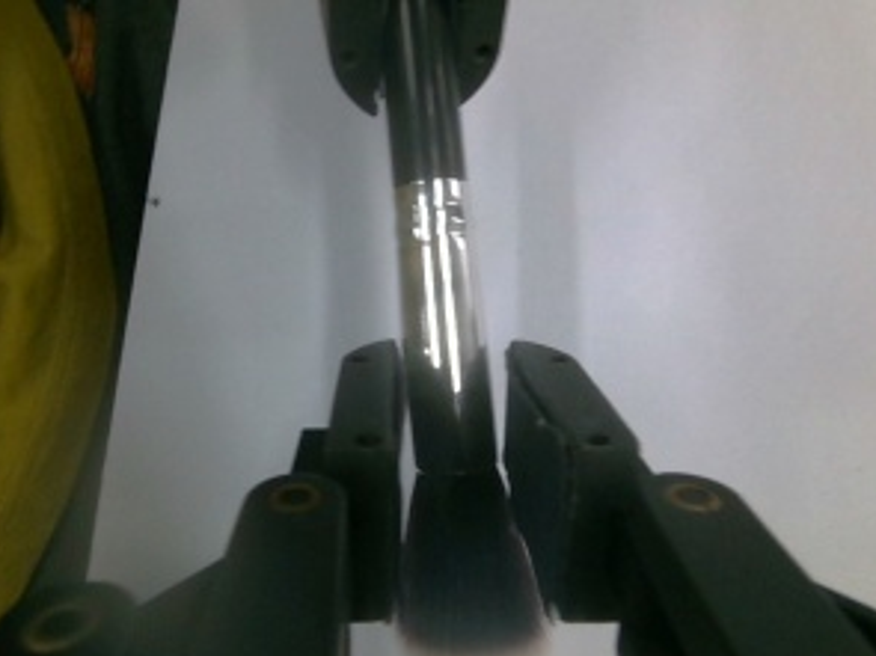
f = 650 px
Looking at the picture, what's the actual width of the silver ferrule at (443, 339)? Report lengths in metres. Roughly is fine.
0.01 m
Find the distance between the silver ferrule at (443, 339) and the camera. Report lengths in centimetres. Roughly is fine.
9 cm
